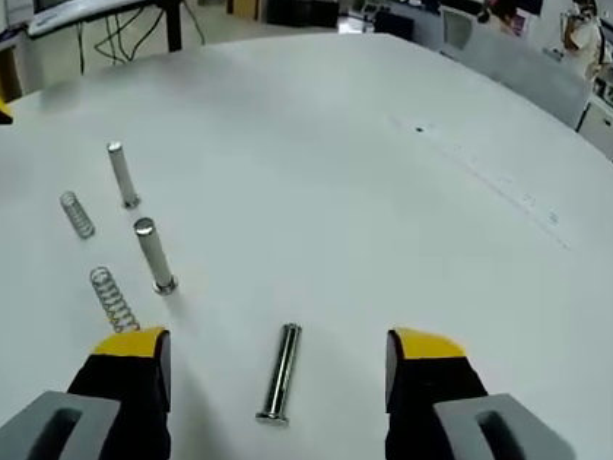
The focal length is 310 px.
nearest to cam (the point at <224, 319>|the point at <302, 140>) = The point at <224, 319>
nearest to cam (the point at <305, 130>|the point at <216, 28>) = The point at <305, 130>
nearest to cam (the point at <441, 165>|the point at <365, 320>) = The point at <365, 320>
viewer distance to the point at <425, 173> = 31 cm
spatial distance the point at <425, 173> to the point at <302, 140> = 14 cm
